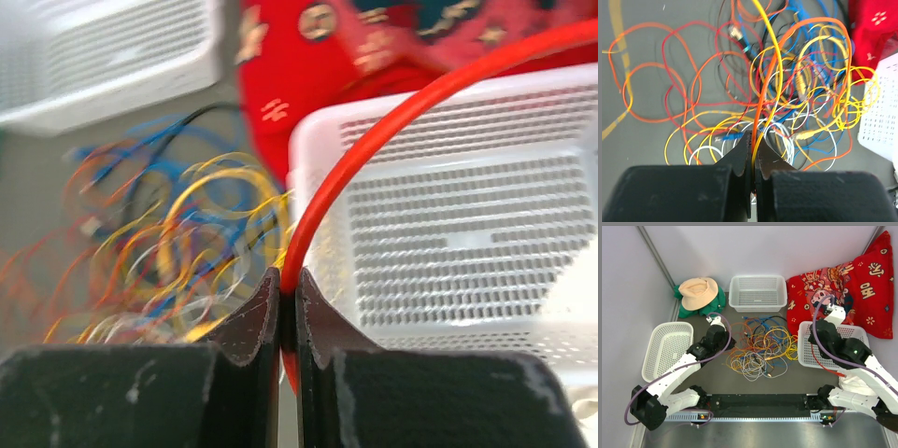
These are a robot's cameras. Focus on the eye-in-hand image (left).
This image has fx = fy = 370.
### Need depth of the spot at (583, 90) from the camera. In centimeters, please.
34cm

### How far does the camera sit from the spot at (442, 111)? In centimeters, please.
36cm

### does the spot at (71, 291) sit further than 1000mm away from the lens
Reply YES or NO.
NO

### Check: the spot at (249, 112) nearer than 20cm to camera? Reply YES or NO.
NO

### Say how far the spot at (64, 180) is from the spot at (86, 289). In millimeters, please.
168mm

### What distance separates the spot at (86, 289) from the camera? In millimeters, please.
486mm

